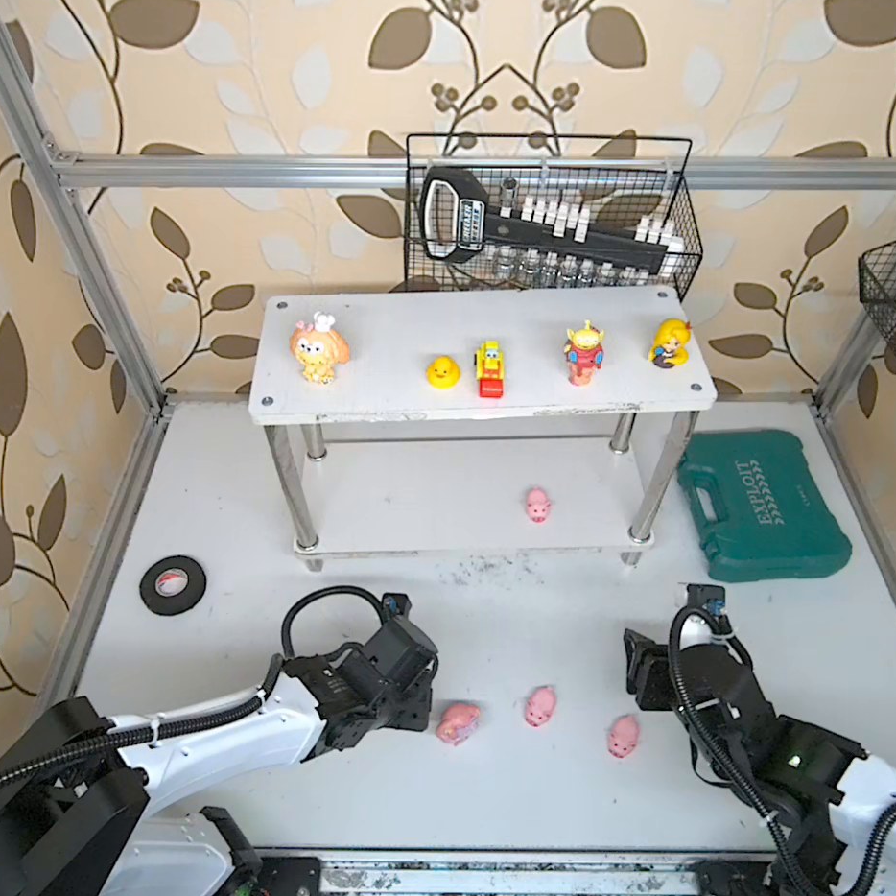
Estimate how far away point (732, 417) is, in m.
1.207
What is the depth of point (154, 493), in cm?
110.9
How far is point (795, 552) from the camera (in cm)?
96.7
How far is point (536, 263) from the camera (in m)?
0.893
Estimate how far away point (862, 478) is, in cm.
117.1
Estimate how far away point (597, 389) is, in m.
0.762
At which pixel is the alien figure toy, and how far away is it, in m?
(584, 351), 0.717 m
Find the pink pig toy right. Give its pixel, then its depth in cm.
(537, 506), 97.6 cm
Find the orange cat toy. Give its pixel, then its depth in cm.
(318, 350), 72.2 cm
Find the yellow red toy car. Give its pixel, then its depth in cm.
(489, 358), 75.0 cm
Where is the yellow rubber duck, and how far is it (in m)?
(443, 371), 0.739 m
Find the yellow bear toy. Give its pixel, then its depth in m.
(670, 348), 0.761 m
